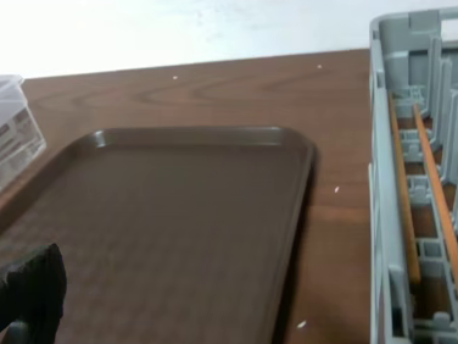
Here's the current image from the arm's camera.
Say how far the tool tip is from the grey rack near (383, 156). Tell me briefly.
roughly 14.7cm

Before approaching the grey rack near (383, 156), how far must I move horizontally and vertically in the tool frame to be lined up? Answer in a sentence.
Go 6.5cm right and 3.5cm down.

